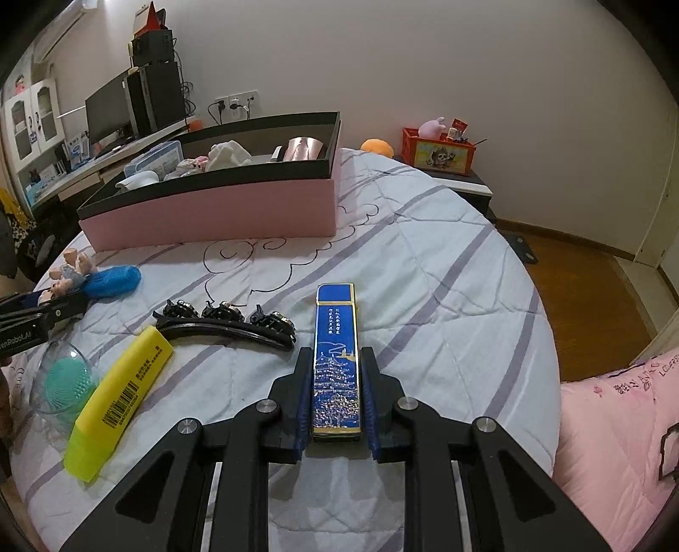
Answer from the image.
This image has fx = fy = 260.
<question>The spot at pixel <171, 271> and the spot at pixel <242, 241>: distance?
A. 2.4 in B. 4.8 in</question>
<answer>A</answer>
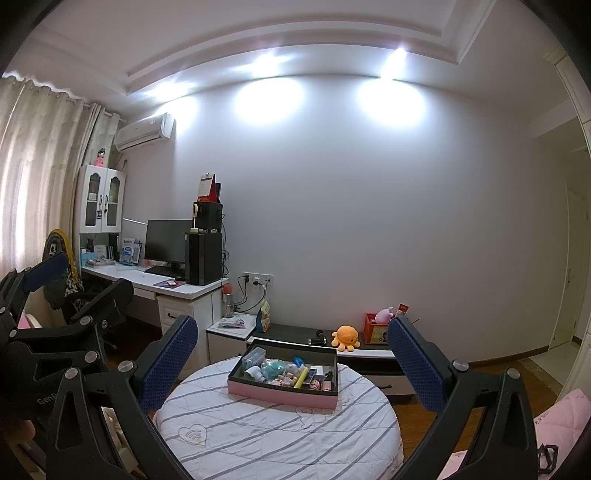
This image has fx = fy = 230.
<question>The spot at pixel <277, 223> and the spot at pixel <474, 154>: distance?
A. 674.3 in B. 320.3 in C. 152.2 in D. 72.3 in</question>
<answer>D</answer>
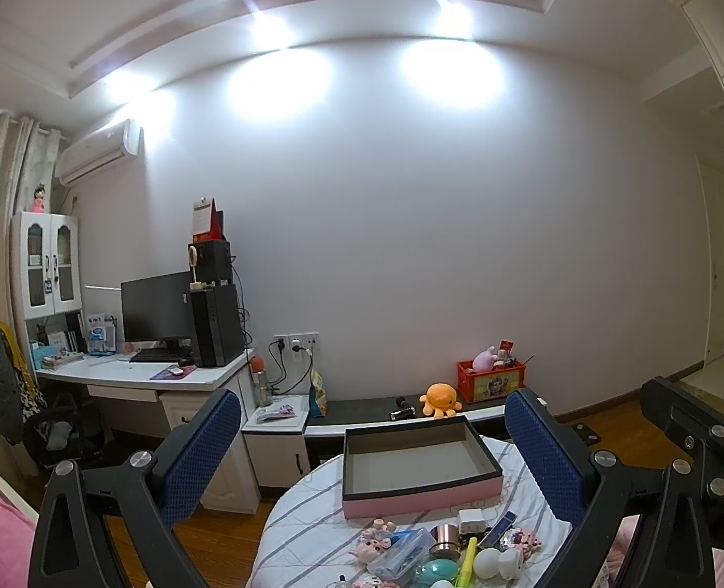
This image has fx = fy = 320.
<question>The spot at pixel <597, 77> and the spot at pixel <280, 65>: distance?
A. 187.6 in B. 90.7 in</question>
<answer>B</answer>
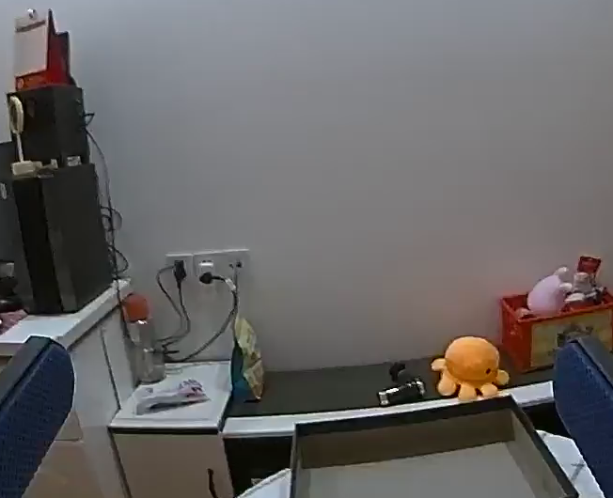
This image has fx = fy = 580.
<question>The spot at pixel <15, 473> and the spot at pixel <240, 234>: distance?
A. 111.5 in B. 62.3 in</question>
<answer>B</answer>
